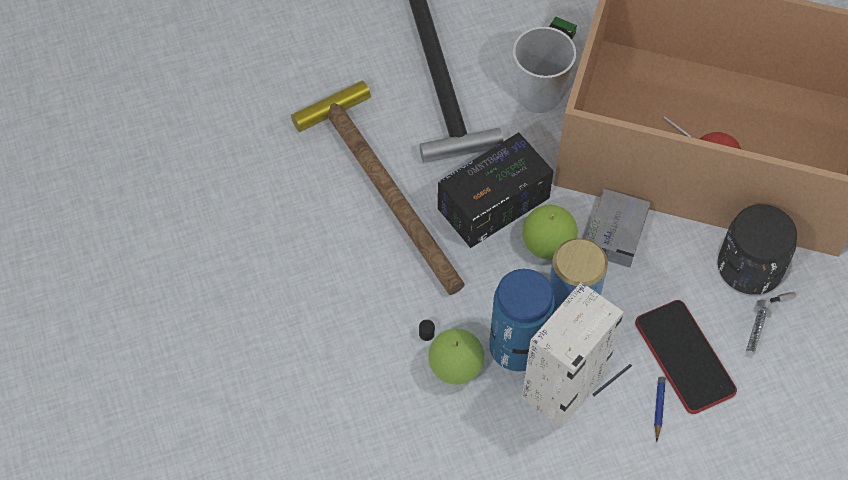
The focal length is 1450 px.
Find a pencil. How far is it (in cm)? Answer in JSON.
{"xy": [659, 405], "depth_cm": 175.9}
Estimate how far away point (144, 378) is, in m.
1.785
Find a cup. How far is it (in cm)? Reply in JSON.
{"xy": [542, 60], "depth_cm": 197.6}
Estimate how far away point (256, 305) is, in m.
1.835
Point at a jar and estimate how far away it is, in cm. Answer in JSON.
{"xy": [757, 249], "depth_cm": 176.8}
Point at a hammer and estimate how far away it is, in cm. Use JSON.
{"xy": [447, 98], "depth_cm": 196.2}
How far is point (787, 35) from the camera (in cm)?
191.8
